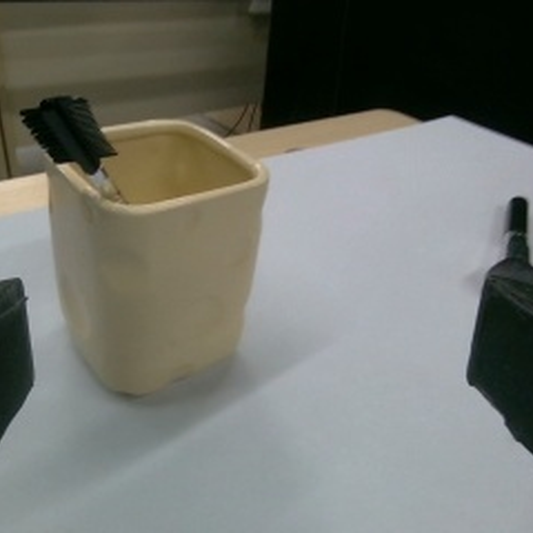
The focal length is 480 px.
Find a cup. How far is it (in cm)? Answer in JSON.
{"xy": [158, 260], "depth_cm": 18.8}
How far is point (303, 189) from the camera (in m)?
0.439
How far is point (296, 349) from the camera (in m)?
0.276
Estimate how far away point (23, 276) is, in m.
0.309
